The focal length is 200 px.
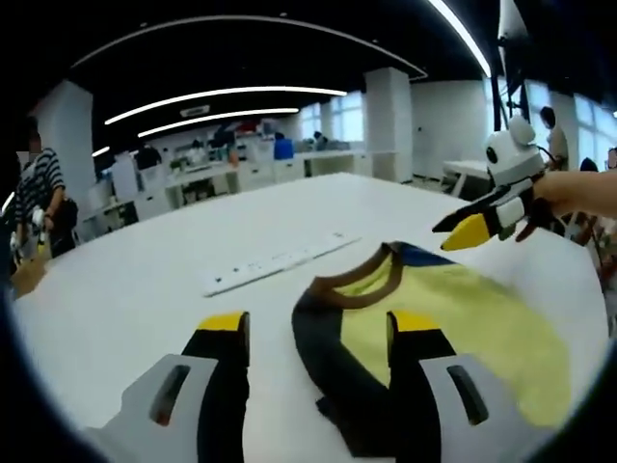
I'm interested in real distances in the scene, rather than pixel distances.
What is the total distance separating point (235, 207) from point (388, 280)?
0.55 meters

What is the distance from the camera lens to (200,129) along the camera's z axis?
14.617 feet

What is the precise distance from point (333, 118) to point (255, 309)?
5717 mm

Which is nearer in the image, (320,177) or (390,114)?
(320,177)

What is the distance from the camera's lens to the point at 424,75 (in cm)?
307.0

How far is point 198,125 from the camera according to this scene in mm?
4380

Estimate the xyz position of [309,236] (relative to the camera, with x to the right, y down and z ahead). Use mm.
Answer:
(-13, 18, 403)

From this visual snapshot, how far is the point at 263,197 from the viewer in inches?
28.87

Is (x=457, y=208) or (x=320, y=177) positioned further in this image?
(x=320, y=177)

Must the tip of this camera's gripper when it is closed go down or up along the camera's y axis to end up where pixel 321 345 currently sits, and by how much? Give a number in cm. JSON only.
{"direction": "down", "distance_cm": 4.4}

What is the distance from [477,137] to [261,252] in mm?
4379

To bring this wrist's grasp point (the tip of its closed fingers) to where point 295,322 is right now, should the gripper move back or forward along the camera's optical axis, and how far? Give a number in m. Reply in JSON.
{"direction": "forward", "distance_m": 0.050}

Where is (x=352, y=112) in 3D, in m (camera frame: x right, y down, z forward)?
(0.887, -2.876, 4.479)

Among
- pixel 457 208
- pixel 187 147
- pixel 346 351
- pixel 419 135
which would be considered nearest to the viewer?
pixel 346 351

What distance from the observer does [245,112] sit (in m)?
4.71

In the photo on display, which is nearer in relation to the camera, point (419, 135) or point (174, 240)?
point (174, 240)

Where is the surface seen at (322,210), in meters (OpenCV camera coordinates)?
(0.015, -0.045, 0.541)

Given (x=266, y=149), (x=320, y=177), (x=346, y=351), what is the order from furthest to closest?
(x=266, y=149) → (x=320, y=177) → (x=346, y=351)

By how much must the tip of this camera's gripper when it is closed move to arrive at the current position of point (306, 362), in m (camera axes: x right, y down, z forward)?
(-0.006, 0.053, 0.008)

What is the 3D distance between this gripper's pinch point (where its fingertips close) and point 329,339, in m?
0.06

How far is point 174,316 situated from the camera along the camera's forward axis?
0.667 ft

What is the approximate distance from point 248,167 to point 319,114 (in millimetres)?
4279

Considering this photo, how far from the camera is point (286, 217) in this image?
51.2 cm

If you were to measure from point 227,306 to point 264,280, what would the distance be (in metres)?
0.07

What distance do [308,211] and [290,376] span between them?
43.4cm

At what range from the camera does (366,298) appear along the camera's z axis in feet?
0.74

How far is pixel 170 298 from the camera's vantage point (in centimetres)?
23.6
